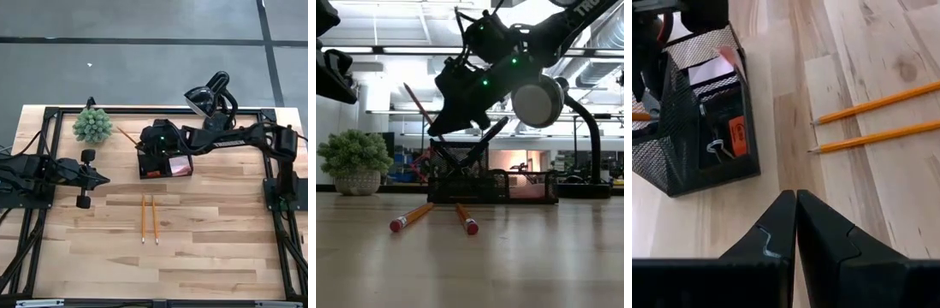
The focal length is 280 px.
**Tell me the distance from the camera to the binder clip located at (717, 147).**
Close to 0.264 meters.

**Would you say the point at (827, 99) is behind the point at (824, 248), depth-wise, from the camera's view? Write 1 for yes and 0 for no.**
1

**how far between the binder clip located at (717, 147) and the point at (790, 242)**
They're about 0.212 meters apart.

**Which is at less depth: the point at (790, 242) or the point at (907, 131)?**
Going with the point at (790, 242).

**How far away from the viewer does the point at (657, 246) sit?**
It's roughly 0.272 meters from the lens.

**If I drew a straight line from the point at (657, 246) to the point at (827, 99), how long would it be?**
0.237 meters

